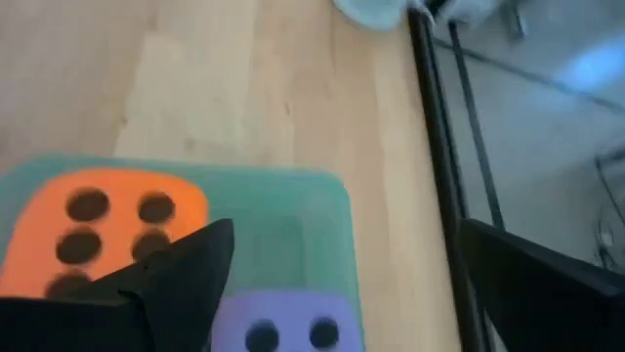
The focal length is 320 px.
[INFO] estimated depth of the lavender die near <283, 330> (feet): 0.5
[INFO] farther from lens, pixel <511, 167> or pixel <456, 292>: pixel <511, 167>
[INFO] nearer to lens (pixel <587, 23> / pixel <575, 255>): pixel <575, 255>
[INFO] pixel <386, 233> distance from viewpoint (feet): 0.9
[INFO] pixel <488, 183> depth estimate (feet): 5.1
